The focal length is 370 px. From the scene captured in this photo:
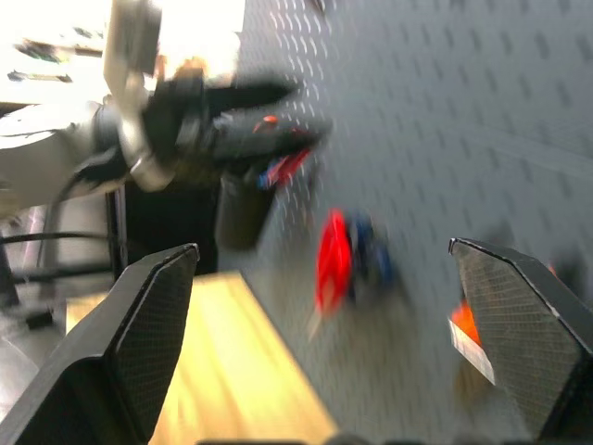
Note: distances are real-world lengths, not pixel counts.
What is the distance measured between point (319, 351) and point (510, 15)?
1.270 feet

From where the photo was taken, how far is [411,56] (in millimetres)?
275

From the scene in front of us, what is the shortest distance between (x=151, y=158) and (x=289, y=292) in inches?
12.96

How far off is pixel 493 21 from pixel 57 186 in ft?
1.071

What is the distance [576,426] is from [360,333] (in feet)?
1.031

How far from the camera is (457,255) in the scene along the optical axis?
0.344 ft

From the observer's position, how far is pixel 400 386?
32.0 centimetres

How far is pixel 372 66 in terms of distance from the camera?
313 millimetres

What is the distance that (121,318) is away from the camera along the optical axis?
0.218 feet

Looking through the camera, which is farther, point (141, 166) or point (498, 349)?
point (141, 166)

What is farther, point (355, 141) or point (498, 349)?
point (355, 141)

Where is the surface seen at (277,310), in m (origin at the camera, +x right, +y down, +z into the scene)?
(-0.022, 0.136, 0.565)

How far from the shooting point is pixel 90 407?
0.061 meters

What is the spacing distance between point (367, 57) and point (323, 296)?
8.58 inches

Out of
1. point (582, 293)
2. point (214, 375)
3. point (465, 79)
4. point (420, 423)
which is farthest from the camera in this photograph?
point (214, 375)

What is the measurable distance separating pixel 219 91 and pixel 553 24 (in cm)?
19.9

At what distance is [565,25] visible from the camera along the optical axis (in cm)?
18.9

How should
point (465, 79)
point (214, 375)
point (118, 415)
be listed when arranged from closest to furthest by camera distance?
point (118, 415) < point (465, 79) < point (214, 375)

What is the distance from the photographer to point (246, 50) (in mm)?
580

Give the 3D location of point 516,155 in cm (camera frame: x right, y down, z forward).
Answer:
(13.3, -4.0, 21.4)

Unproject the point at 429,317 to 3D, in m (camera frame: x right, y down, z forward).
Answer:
(0.107, 0.074, 0.282)

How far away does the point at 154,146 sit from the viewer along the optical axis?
0.232m

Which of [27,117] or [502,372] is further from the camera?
[27,117]
